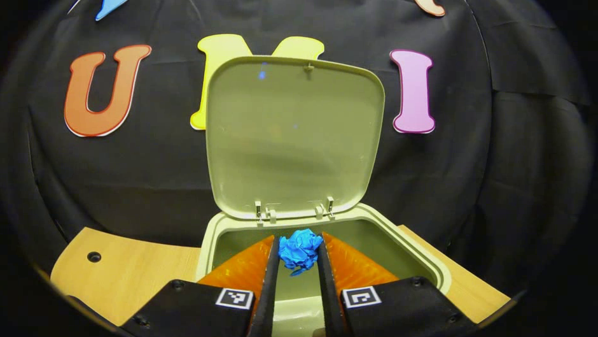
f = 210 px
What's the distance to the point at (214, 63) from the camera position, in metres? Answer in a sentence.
The depth of the point at (214, 63) is 0.40m.
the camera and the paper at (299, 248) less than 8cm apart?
No
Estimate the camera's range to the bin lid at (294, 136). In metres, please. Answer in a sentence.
In this image, the depth of the bin lid at (294, 136) is roughly 0.19m.
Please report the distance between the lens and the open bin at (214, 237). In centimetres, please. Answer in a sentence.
From the viewpoint of this photo, the open bin at (214, 237) is 18cm away.
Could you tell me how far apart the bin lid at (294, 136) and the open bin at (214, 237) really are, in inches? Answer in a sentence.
Going straight from the bin lid at (294, 136) to the open bin at (214, 237) covers 5in.
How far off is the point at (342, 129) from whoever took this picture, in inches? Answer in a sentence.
The point at (342, 129) appears at a camera distance of 8in.
